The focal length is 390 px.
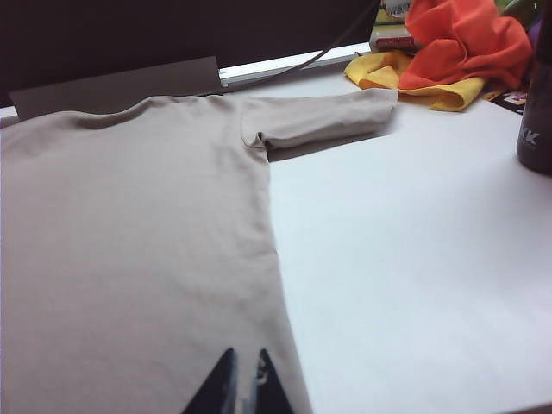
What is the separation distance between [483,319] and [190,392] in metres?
0.197

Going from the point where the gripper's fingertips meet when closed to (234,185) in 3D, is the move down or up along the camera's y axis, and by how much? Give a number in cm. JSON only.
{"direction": "up", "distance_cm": 6.1}

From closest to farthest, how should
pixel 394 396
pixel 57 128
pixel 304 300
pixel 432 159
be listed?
pixel 394 396
pixel 304 300
pixel 432 159
pixel 57 128

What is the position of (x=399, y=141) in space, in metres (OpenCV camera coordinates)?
(0.149, -0.080, 0.492)

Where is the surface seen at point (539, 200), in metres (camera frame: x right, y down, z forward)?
(0.236, -0.005, 0.360)

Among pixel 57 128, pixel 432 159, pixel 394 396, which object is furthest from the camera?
pixel 57 128

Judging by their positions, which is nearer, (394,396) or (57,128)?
(394,396)

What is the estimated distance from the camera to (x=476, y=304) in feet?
0.899

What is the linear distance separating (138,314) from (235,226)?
0.122 metres

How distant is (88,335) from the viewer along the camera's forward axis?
0.975 ft

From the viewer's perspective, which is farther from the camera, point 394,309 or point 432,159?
point 432,159

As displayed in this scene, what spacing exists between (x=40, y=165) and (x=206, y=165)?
0.264 metres

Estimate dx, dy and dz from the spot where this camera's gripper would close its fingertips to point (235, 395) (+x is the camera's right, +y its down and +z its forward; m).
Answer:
(-0.019, 0.078, 0.144)

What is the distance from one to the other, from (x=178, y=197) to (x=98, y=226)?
0.087 m

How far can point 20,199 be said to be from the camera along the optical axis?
1.617 ft

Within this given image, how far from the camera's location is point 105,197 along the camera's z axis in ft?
1.535

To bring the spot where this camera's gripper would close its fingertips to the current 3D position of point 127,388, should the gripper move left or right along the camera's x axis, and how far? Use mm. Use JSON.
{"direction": "left", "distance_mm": 90}

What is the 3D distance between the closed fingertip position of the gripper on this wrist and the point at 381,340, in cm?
18.8

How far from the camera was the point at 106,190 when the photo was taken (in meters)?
0.482

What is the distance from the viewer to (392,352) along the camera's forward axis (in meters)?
0.252

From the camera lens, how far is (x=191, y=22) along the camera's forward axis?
685 millimetres

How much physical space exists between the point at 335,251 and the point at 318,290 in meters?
0.047

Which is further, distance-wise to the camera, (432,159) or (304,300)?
(432,159)

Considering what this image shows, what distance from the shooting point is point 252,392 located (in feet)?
0.788

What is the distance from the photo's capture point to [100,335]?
0.296 metres

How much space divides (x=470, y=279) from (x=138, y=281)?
26.8 cm

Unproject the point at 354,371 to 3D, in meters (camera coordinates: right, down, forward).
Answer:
(0.045, 0.103, 0.245)
